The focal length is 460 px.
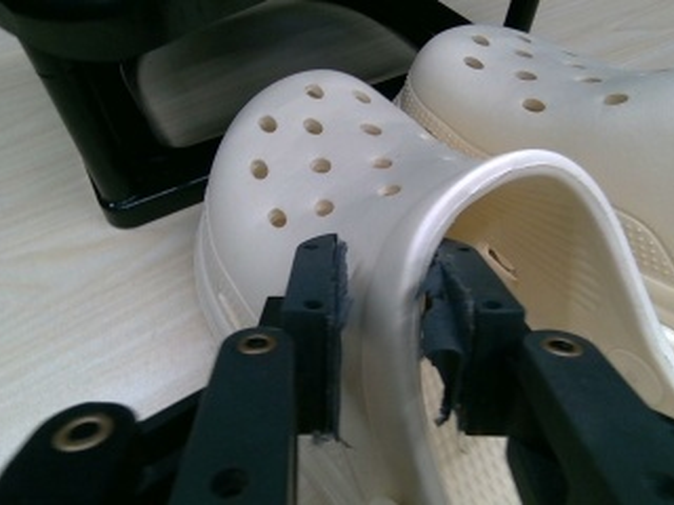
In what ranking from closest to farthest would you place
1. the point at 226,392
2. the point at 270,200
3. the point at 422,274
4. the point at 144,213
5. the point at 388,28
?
the point at 226,392, the point at 422,274, the point at 270,200, the point at 144,213, the point at 388,28

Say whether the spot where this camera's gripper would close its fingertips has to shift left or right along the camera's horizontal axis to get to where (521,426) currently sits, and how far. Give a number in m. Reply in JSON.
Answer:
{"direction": "right", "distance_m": 0.018}

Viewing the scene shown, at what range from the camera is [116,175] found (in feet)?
0.68

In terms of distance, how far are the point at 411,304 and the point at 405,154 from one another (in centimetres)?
8.2

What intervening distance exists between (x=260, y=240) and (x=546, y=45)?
0.535 feet

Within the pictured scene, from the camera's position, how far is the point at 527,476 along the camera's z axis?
67 mm

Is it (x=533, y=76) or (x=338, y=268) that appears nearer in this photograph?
(x=338, y=268)

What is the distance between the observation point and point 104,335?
0.19 meters

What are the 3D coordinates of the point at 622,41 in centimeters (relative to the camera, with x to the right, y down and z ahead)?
(21.6, -16.0, 33.9)

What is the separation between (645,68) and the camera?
31.6 cm

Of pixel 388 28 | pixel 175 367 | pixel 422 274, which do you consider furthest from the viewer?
pixel 388 28

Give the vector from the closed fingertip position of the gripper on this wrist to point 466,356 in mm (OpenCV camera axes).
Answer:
(10, 10, -36)

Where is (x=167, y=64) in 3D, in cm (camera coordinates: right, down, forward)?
(-11.4, -12.7, 30.9)

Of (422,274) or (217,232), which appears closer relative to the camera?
(422,274)

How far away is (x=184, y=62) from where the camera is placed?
1.020 ft

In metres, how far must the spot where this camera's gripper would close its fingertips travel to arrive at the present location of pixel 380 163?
0.06

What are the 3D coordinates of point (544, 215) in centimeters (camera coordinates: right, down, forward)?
(5.9, -1.0, 12.9)

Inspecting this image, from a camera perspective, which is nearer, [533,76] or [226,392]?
[226,392]

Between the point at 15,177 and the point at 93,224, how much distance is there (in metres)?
0.06

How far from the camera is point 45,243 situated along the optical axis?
8.55 inches

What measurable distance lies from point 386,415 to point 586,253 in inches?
2.94

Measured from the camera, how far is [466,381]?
0.253ft

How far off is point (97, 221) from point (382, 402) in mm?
191

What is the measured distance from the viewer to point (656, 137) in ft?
0.47

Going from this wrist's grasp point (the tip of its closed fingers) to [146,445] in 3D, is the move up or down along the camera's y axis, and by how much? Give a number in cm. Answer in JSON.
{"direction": "down", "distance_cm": 1.9}

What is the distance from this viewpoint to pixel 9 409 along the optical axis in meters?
0.17

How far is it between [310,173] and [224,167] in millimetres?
33
